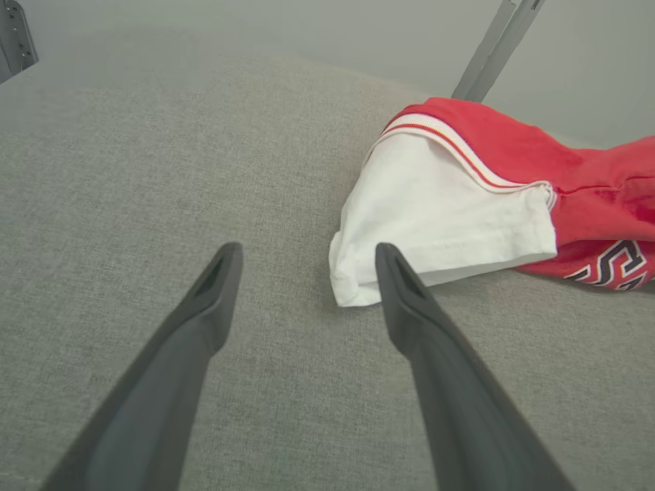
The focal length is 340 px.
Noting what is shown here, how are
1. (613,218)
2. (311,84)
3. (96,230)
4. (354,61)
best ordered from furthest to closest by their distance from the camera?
(354,61) → (311,84) → (613,218) → (96,230)

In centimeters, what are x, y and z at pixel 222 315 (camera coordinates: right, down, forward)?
(-2.6, 1.7, 8.2)

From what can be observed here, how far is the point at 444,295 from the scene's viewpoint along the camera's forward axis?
0.221 meters

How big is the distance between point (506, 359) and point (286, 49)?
0.717 meters

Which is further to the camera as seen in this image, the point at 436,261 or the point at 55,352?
the point at 436,261

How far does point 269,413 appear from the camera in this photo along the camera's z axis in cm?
16.0

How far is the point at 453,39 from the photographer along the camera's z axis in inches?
27.03

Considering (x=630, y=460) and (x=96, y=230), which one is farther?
(x=630, y=460)

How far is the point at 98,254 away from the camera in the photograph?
17.0 centimetres

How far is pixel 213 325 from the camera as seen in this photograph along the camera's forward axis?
7.9 centimetres

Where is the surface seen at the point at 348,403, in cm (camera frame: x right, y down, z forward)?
(1.0, 8.0, 17.1)

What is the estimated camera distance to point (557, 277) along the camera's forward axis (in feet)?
0.844

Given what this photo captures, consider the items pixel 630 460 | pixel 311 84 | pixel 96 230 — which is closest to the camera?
pixel 96 230

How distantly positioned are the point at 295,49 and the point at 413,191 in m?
0.640

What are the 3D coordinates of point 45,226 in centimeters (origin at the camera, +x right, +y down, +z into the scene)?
(-15.8, -1.0, 17.0)

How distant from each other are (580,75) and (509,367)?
2.679 feet

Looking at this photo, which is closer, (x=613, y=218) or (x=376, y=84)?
(x=613, y=218)

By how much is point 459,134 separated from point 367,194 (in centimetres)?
7.9

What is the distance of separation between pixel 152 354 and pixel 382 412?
0.141 meters

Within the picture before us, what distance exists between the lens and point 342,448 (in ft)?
0.533

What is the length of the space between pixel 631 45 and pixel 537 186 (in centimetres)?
79.2

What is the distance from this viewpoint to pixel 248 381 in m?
0.163

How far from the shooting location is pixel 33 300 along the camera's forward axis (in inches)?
5.91
